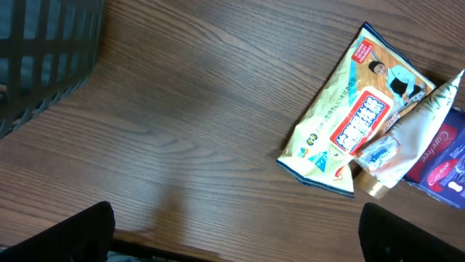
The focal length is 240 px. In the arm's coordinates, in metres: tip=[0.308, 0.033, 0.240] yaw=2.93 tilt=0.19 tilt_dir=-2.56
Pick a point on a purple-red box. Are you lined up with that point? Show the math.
Purple-red box: pixel (434, 175)
Going straight down, the gripper lands at: (209, 99)
Error right in the picture ≈ 0.335 m
Error up in the picture ≈ -0.111 m
Picture right, in the arm's axes = (cos(yaw), sin(yaw)) = (cos(2.93), sin(2.93)) = (-0.978, 0.210)
Picture up, in the arm's axes = (-sin(yaw), cos(yaw)) = (-0.210, -0.978)
Move = error right * picture right + error up * picture up = 0.335 * (-0.978, 0.210) + (-0.111) * (-0.210, -0.978) = (-0.304, 0.179) m
New position = tip + move = (0.308, 0.033) + (-0.304, 0.179) = (0.004, 0.212) m
Distance to move = sqrt((-0.304)^2 + 0.179^2) = 0.353 m
Lined up (within 0.02 m)? 0.353 >= 0.02, so no
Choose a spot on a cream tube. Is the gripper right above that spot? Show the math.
Cream tube: pixel (386, 159)
Going straight down, the gripper lands at: (209, 99)
Error right in the picture ≈ 0.259 m
Error up in the picture ≈ -0.088 m
Picture right, in the arm's axes = (cos(yaw), sin(yaw)) = (cos(2.93), sin(2.93)) = (-0.978, 0.210)
Picture up, in the arm's axes = (-sin(yaw), cos(yaw)) = (-0.210, -0.978)
Move = error right * picture right + error up * picture up = 0.259 * (-0.978, 0.210) + (-0.088) * (-0.210, -0.978) = (-0.235, 0.140) m
New position = tip + move = (0.308, 0.033) + (-0.235, 0.140) = (0.073, 0.173) m
Distance to move = sqrt((-0.235)^2 + 0.140^2) = 0.274 m
Lined up (within 0.02 m)? 0.274 >= 0.02, so no
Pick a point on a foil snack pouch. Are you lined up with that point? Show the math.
Foil snack pouch: pixel (375, 88)
Going straight down, the gripper lands at: (209, 99)
Error right in the picture ≈ 0.234 m
Error up in the picture ≈ 0.016 m
Picture right, in the arm's axes = (cos(yaw), sin(yaw)) = (cos(2.93), sin(2.93)) = (-0.978, 0.210)
Picture up, in the arm's axes = (-sin(yaw), cos(yaw)) = (-0.210, -0.978)
Move = error right * picture right + error up * picture up = 0.234 * (-0.978, 0.210) + 0.016 * (-0.210, -0.978) = (-0.232, 0.033) m
New position = tip + move = (0.308, 0.033) + (-0.232, 0.033) = (0.076, 0.066) m
Distance to move = sqrt((-0.232)^2 + 0.033^2) = 0.234 m
Lined up (within 0.02 m)? 0.234 >= 0.02, so no
